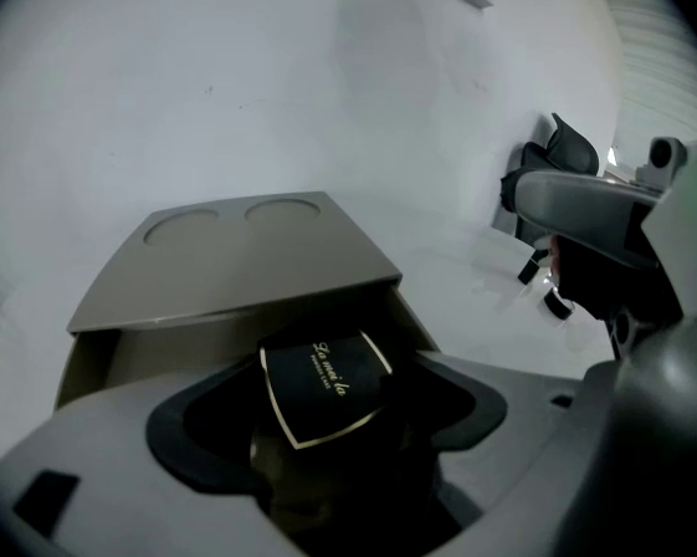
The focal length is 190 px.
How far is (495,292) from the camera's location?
0.202 meters

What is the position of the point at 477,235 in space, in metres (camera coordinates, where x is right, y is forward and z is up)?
(0.256, 0.325, 0.080)

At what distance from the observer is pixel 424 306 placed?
0.567 ft

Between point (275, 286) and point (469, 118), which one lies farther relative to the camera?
point (469, 118)

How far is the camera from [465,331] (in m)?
0.156

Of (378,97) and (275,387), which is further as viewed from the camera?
(378,97)

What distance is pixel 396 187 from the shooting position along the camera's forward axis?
0.397 metres

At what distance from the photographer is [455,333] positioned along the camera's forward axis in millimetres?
153

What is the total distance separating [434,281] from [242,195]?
14.36 inches

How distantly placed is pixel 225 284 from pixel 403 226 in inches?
10.77

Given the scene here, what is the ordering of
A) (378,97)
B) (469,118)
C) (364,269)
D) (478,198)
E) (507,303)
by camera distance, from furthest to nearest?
(478,198) > (469,118) > (378,97) > (507,303) > (364,269)

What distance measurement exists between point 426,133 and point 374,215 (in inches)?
9.51

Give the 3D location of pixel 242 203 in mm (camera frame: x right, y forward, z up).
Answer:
(-123, 187, 87)

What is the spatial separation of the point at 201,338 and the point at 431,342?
0.138 metres

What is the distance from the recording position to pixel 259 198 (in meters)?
0.201

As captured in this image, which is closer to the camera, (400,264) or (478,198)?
(400,264)

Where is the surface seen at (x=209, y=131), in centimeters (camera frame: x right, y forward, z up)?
(-24.0, 21.6, 25.4)

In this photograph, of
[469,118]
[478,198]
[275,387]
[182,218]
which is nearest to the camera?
[275,387]

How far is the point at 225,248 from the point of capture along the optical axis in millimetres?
121

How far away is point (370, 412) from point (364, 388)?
0.044 ft

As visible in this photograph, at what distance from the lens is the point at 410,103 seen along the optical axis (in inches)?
10.92

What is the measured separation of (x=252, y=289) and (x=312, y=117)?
33.3 centimetres

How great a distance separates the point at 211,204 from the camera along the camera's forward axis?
0.588 feet
